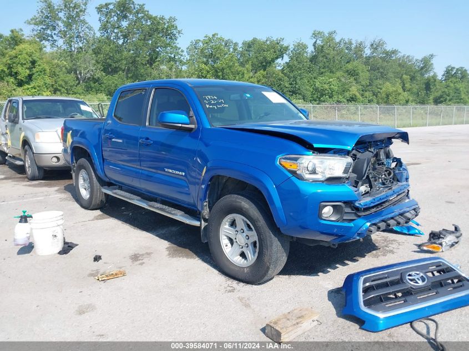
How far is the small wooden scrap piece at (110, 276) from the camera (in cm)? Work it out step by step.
Opposite edges: (95, 279), (125, 271)
Real size ~ 32.1 cm
Size in the image = sqrt((125 - 95)**2 + (279 - 271)**2) = 31 px
Focal length ~ 420 px
Distance from the camera = focal length * real size / size in the image = 420 * 32.1 / 31 = 434.9 cm
